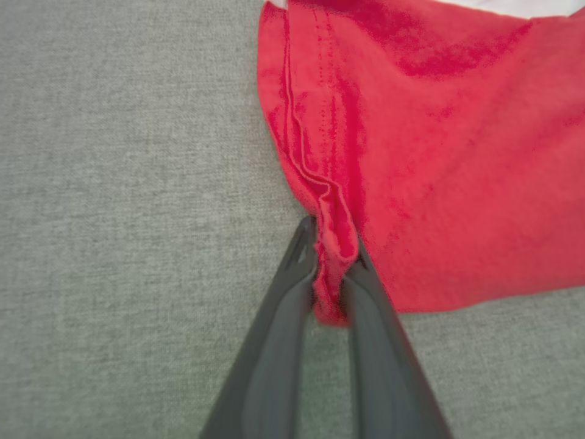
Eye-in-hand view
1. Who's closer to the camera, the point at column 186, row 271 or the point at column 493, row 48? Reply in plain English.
Weighing the point at column 186, row 271 against the point at column 493, row 48 for camera distance, the nearer is the point at column 186, row 271.
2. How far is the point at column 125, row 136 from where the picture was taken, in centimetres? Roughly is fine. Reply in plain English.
The distance between the lens and the point at column 125, row 136 is 12 cm.
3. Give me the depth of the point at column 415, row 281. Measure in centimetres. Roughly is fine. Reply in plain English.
Relative to the camera, the point at column 415, row 281 sits at a depth of 10 cm.
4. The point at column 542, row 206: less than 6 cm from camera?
No
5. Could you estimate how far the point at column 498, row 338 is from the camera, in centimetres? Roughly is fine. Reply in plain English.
The depth of the point at column 498, row 338 is 10 cm.
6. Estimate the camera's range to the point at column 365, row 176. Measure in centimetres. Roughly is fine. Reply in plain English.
The depth of the point at column 365, row 176 is 11 cm.
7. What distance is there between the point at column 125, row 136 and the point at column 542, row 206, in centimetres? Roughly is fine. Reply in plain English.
Taking depth into account, the point at column 125, row 136 and the point at column 542, row 206 are 16 cm apart.
